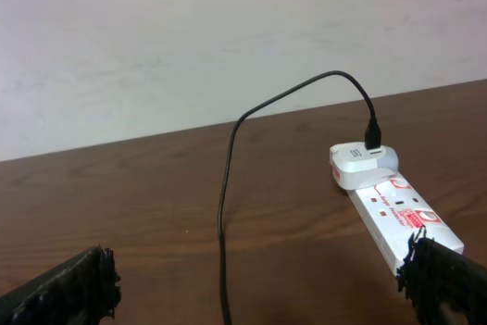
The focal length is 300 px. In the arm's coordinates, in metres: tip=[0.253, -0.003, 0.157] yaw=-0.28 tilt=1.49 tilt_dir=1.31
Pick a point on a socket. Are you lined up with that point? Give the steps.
Socket: pixel (394, 209)
Where the gripper would land if lowered vertically: below the picture
Offset right in the picture ≈ 0.120 m
Offset up in the picture ≈ 0.176 m
Picture right, in the arm's axes = (cos(yaw), sin(yaw)) = (cos(-0.28), sin(-0.28)) = (0.961, -0.276)
Picture up, in the arm's axes = (-sin(yaw), cos(yaw)) = (0.276, 0.961)
Move = offset right * picture right + offset up * picture up = 0.120 * (0.961, -0.276) + 0.176 * (0.276, 0.961) = (0.164, 0.136) m
Goal = tip + move = (0.253, -0.003) + (0.164, 0.136) = (0.417, 0.133) m
Length of the move = sqrt(0.164^2 + 0.136^2) = 0.213 m
Lined up (within 0.02 m)? 0.213 >= 0.02, so no
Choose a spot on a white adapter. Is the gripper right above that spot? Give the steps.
White adapter: pixel (363, 167)
Where the gripper would land if lowered vertically: below the picture
Offset right in the picture ≈ 0.103 m
Offset up in the picture ≈ 0.219 m
Picture right, in the arm's axes = (cos(yaw), sin(yaw)) = (cos(-0.28), sin(-0.28)) = (0.961, -0.276)
Picture up, in the arm's axes = (-sin(yaw), cos(yaw)) = (0.276, 0.961)
Move = offset right * picture right + offset up * picture up = 0.103 * (0.961, -0.276) + 0.219 * (0.276, 0.961) = (0.159, 0.182) m
Goal = tip + move = (0.253, -0.003) + (0.159, 0.182) = (0.412, 0.179) m
Length of the move = sqrt(0.159^2 + 0.182^2) = 0.242 m
Lined up (within 0.02 m)? 0.242 >= 0.02, so no
